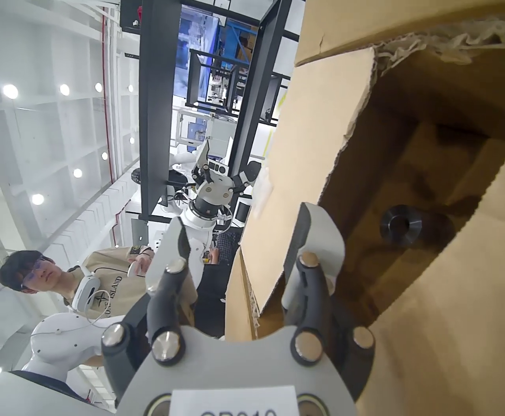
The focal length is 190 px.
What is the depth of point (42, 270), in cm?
79.3
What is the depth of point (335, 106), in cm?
11.6
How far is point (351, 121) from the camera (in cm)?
10.2
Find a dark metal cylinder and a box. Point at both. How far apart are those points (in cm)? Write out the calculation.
Dark metal cylinder: at (405, 225), depth: about 16.6 cm
Box: at (386, 123), depth: about 20.3 cm
Offset across the image: about 11.0 cm
Depth offset = 20.3 - 16.6 = 3.7 cm
Distance = sqrt(offset across the image^2 + depth offset^2) = sqrt(11.0^2 + 3.7^2) = 11.6 cm
